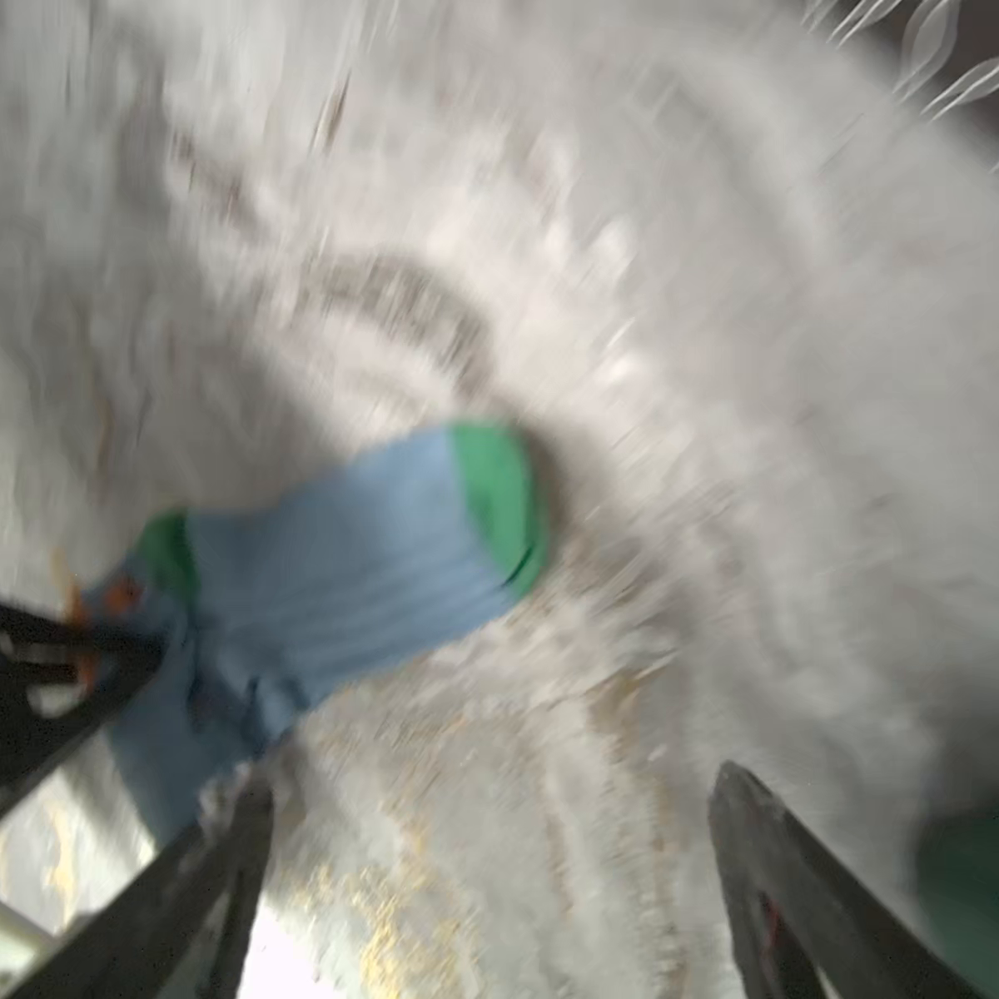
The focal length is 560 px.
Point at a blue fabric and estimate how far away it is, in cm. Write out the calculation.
Position in the image: (339, 580)
Endpoints: (219, 513), (337, 688)
Size in pixels = sqrt((337 - 219)^2 + (688 - 513)^2) = 211 px
Real size: about 9.9 cm
Depth = focal length * real size / size in pixels = 560 * 9.9 / 211 = 26.3 cm
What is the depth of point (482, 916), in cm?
22.6
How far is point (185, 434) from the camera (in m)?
0.29
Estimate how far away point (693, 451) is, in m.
0.29
